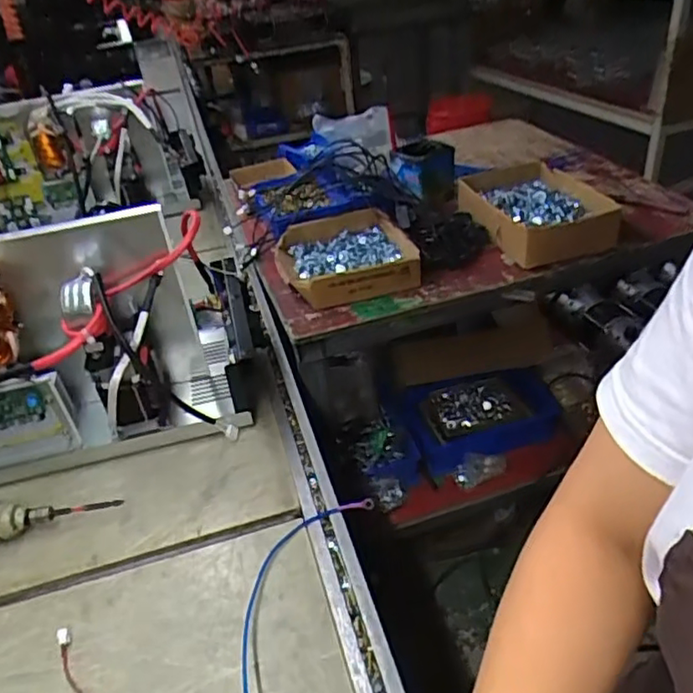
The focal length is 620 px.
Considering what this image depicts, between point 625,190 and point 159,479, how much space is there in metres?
0.932

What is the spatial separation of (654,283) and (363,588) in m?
1.308

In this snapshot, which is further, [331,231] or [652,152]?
[652,152]

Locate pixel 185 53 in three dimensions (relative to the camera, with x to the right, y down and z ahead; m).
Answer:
(-0.625, -1.138, 2.414)

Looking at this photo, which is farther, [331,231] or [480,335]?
[480,335]

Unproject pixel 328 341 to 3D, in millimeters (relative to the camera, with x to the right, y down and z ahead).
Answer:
(-27, -8, 918)

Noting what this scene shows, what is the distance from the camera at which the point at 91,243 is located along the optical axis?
29.47 inches

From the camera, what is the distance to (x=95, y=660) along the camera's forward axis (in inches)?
22.24

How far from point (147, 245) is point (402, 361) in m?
0.671

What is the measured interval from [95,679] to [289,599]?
18.0cm

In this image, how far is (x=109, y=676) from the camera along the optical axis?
0.553 m

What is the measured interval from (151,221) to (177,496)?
324 mm

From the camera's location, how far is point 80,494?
2.396 ft

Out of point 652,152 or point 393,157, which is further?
point 652,152

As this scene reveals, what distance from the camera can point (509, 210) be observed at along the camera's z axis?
1056 millimetres

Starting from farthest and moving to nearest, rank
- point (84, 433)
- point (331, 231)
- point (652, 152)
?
point (652, 152) > point (331, 231) > point (84, 433)

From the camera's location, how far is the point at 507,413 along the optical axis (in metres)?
1.303

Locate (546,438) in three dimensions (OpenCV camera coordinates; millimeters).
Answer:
(409, 188, 1276)

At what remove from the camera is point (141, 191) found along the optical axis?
134.4 cm

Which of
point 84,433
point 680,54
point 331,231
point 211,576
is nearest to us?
point 211,576

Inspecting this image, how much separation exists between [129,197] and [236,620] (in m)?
1.029

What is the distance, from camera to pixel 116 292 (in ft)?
2.428

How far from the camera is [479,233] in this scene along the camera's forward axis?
102.2 cm
